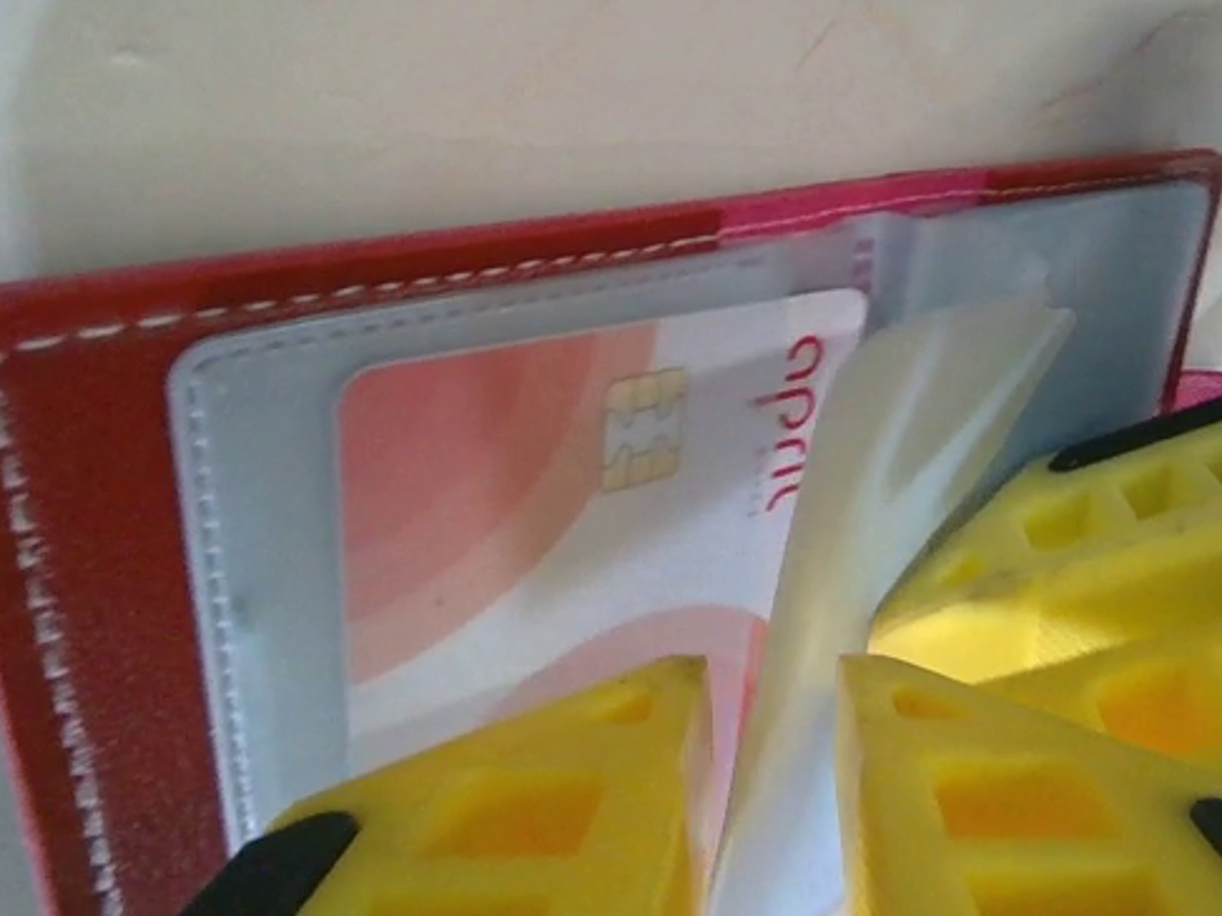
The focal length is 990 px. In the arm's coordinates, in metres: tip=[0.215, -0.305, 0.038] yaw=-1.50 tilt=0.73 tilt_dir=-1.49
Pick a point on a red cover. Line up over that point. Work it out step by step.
Red cover: at (61, 427)
Spot straight below the gripper: (690, 635)
Offset right in the picture ≈ -0.044 m
Offset up in the picture ≈ 0.042 m
Picture right, in the arm's axes = (cos(yaw), sin(yaw)) = (cos(-1.50), sin(-1.50)) = (0.071, -0.997)
Picture up, in the arm's axes = (-sin(yaw), cos(yaw)) = (0.997, 0.071)
Move = offset right × picture right + offset up × picture up = -0.044 × (0.071, -0.997) + 0.042 × (0.997, 0.071) = (0.039, 0.047) m
New position = tip + move = (0.215, -0.305) + (0.039, 0.047) = (0.254, -0.258) m
Distance to move = √(0.039² + 0.047²) = 0.061 m
Lined up before the move (within 0.02 m)? 0.061 ≥ 0.02, so no
